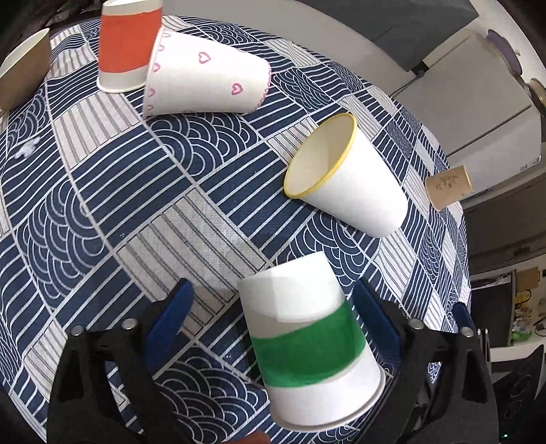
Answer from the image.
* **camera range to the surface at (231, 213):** 14.5 centimeters
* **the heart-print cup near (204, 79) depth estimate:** 10.8 centimeters
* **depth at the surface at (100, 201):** 10.7 centimeters
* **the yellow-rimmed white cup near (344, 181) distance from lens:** 12.1 centimeters
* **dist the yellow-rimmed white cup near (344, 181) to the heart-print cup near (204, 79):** 11.2 centimeters
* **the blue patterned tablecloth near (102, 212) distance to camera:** 10.6 centimeters
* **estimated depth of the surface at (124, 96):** 12.9 centimeters
